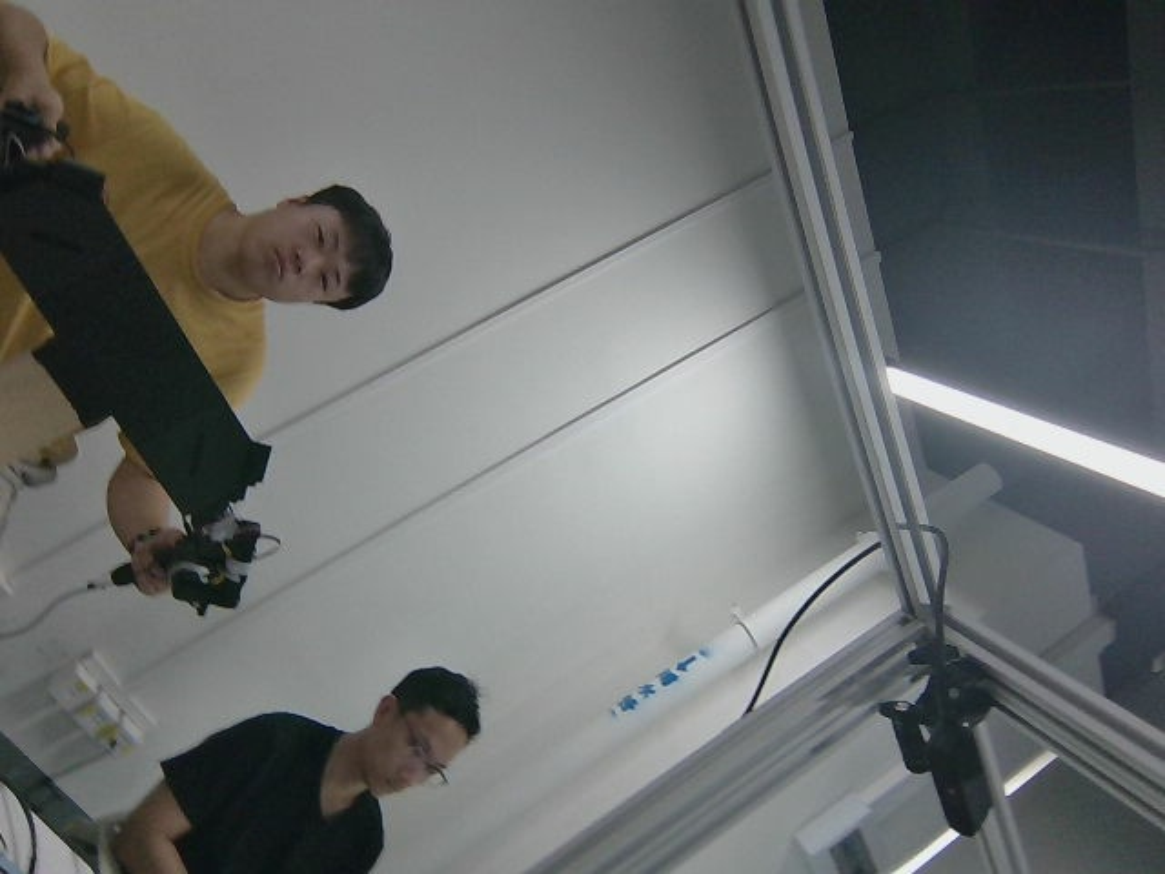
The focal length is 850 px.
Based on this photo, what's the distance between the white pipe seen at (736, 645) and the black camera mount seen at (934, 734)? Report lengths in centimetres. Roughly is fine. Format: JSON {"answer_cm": 225}
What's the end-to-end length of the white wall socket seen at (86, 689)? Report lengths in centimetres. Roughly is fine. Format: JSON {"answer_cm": 30}
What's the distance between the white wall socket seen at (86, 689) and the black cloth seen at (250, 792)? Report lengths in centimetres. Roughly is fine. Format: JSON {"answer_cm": 103}
